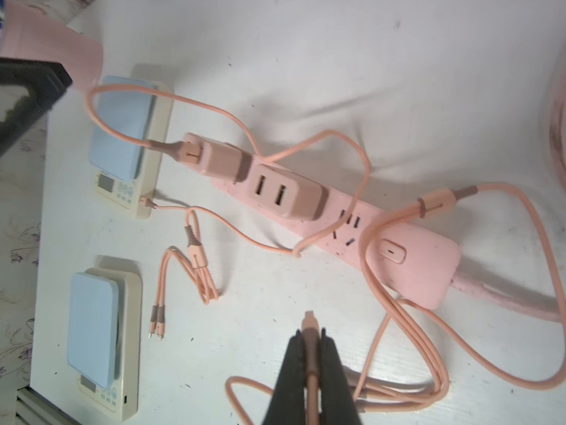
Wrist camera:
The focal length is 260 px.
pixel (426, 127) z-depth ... 0.183 meters
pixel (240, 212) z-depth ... 0.287 meters
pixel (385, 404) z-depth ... 0.194 meters
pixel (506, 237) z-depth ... 0.153 meters
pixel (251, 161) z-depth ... 0.245 meters
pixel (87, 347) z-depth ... 0.385 meters
